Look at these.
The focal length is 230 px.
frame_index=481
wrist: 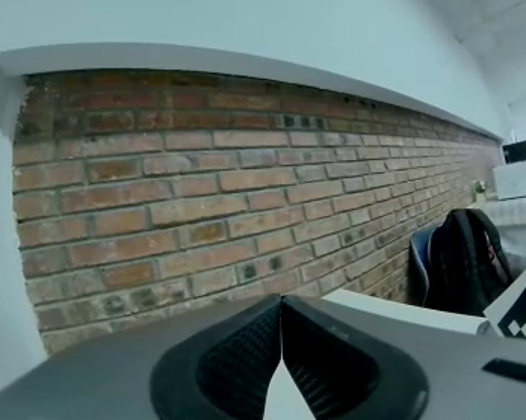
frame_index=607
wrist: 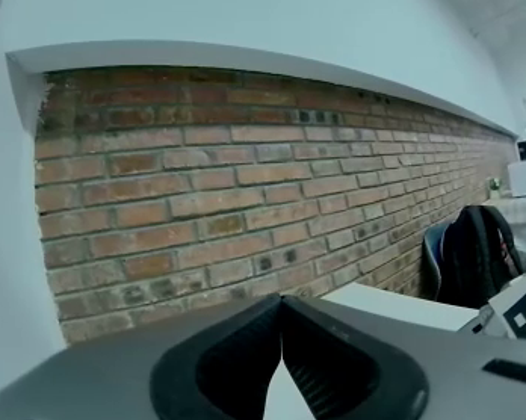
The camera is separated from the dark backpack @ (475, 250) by 67.1cm.
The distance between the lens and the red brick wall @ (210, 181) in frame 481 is 56.2cm.
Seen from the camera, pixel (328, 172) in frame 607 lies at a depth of 71.7cm.
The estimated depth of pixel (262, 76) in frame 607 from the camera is 63.7cm.
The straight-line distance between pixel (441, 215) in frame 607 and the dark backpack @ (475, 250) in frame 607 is 43.3cm.
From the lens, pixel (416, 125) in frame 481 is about 113.9cm away.
